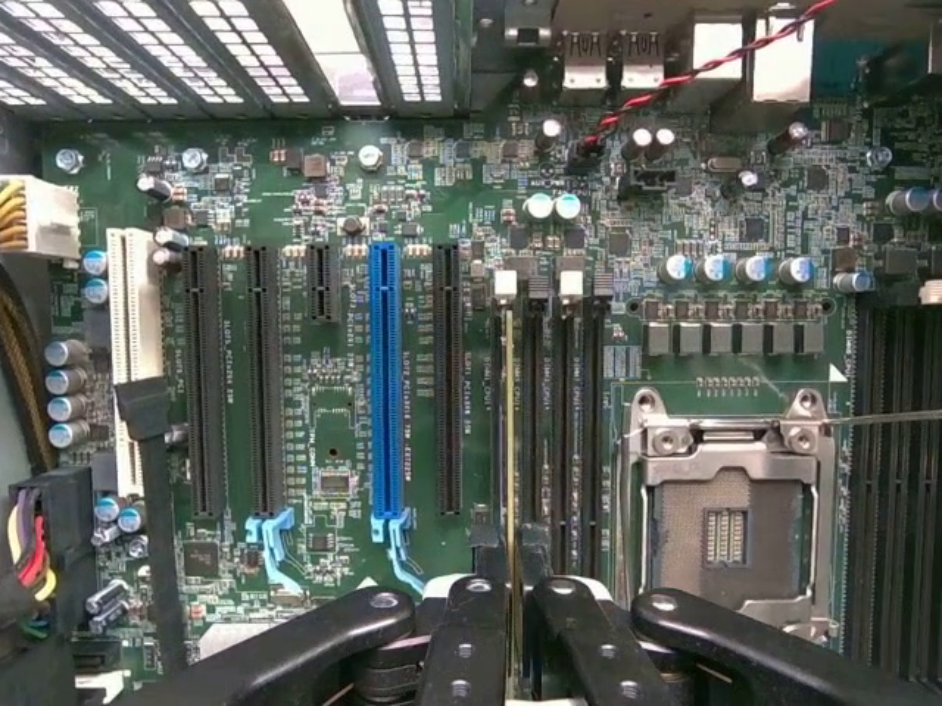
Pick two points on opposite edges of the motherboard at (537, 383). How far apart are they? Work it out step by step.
Actual size ~ 27.1 cm
Edge pixels: (61, 405), (854, 369)
Size in pixels = sqrt((854 - 61)**2 + (405 - 369)**2) = 794 px
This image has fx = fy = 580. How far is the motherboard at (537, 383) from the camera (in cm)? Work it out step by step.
Distance from the camera = focal length * actual size / size in pixels = 580 * 27.1 / 794 = 19.8 cm
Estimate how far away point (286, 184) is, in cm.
19.6
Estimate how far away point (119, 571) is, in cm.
20.4
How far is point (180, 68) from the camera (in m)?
0.156
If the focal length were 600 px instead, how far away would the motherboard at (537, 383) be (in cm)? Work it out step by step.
Distance from the camera = focal length * actual size / size in pixels = 600 * 27.1 / 794 = 20.5 cm
